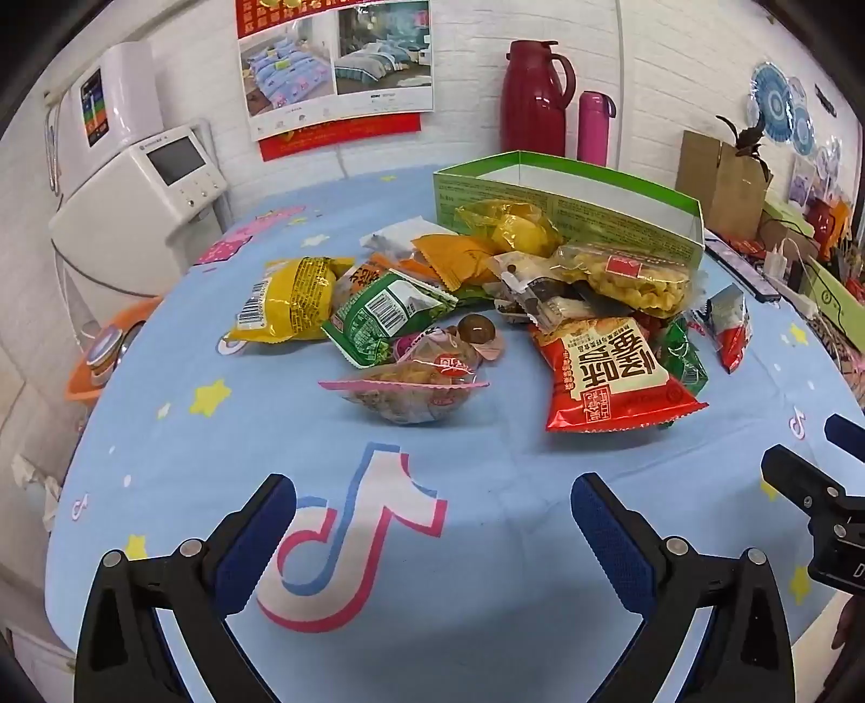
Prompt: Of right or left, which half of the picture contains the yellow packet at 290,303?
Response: left

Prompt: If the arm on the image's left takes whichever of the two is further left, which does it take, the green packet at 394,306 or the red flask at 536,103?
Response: the green packet

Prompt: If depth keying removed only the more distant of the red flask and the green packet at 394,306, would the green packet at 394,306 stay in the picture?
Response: yes

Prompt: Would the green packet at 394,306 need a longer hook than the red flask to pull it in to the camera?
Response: no

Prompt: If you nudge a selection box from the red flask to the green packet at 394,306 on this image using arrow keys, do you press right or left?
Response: left

